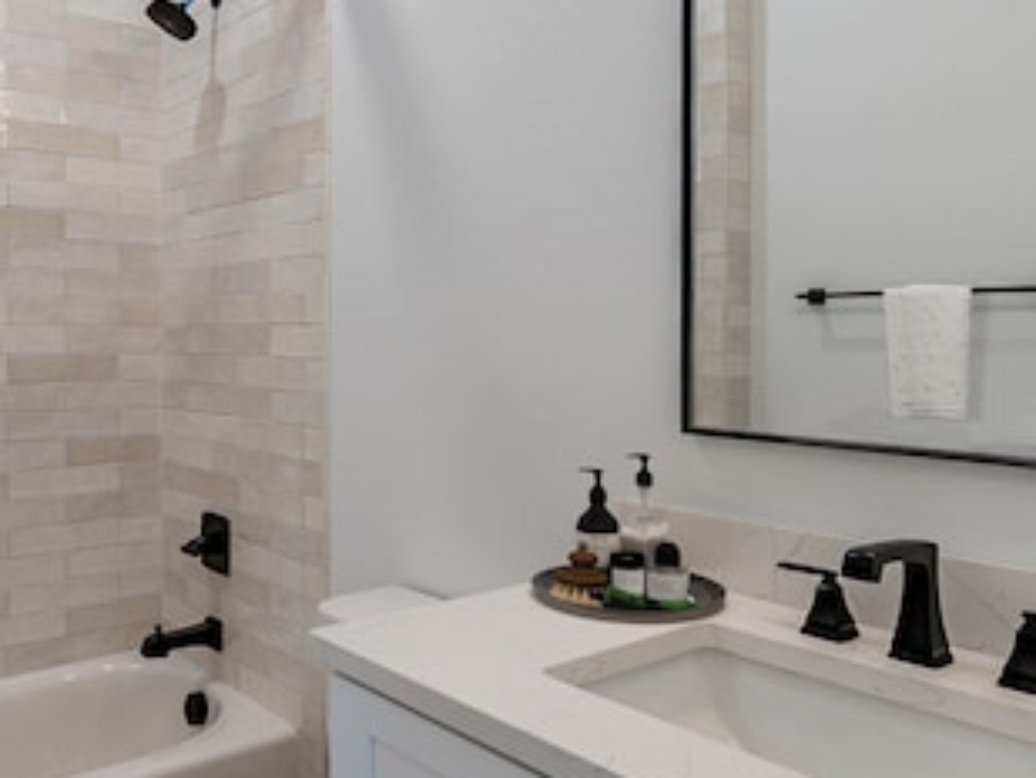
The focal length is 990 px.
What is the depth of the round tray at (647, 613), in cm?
122.7
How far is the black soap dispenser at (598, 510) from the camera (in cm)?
133.5
